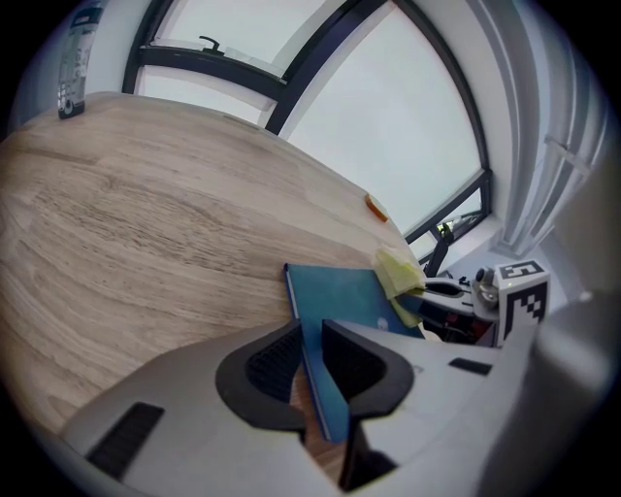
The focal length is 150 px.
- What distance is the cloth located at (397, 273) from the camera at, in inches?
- 6.9 inches
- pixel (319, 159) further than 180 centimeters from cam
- No
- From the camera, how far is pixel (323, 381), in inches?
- 3.3 inches
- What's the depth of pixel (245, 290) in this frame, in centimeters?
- 10.2 centimeters
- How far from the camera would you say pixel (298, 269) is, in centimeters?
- 13.1 centimeters
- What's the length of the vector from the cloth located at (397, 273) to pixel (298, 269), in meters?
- 0.133 meters
